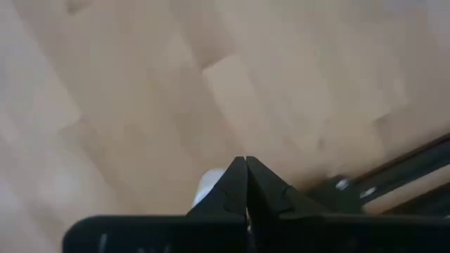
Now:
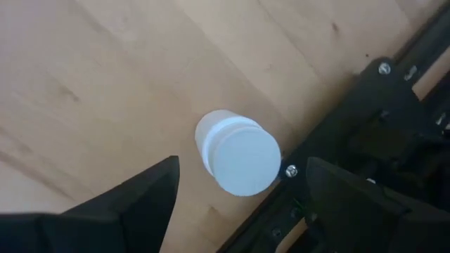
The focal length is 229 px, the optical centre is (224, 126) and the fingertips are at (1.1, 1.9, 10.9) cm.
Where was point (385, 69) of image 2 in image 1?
[341, 186]
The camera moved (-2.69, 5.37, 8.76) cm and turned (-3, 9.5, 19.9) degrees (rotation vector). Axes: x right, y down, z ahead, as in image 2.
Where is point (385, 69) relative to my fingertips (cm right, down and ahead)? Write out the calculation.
Match in image 1: (341, 186)
Lens distortion: small
Without the rotation = (341, 186) rotated by (3, -9.5, -19.9) degrees = (307, 136)
Shift in x = 307 - 385 = -78 px
Pixels from centre = 307 - 224 = 83 px
Depth = (focal length · move right - pixels from centre · move ahead) / shift = (229 · (-2.69) - 83 · 8.76) / (-78) = (-616.01 - 727.08) / (-78) = -1343.09 / (-78) = 17.2 cm
Right of the camera = (x - centre x) · depth / focal length = (385 - 224) · 17.2 / 229 = 12.1 cm
Down from the camera = (y - centre y) · depth / focal length = (69 - 126) · 17.2 / 229 = -4.3 cm
Offset = (right, down, depth) - fingertips = (12.1, -4.3, 17.2) - (1.1, 1.9, 10.9) = (11.0, -6.2, 6.3) cm
Between the fingers? no
